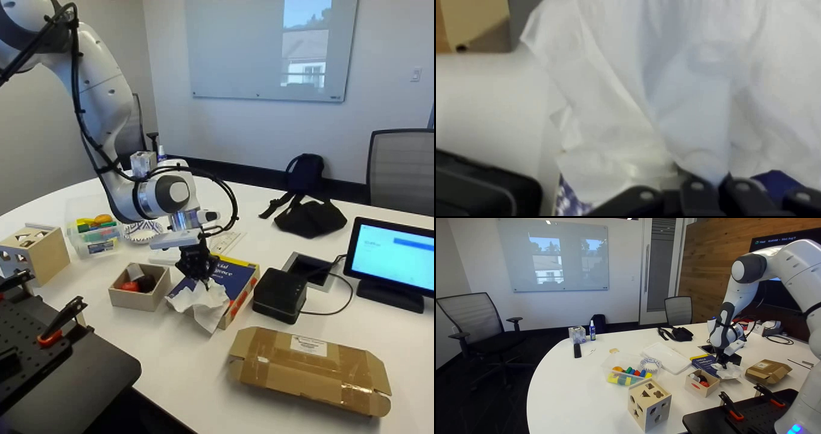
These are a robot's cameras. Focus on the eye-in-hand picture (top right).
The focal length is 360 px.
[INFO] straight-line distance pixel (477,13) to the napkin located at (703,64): 13.9 centimeters
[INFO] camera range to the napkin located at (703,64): 14.0 centimeters
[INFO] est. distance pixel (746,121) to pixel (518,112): 18.4 centimeters
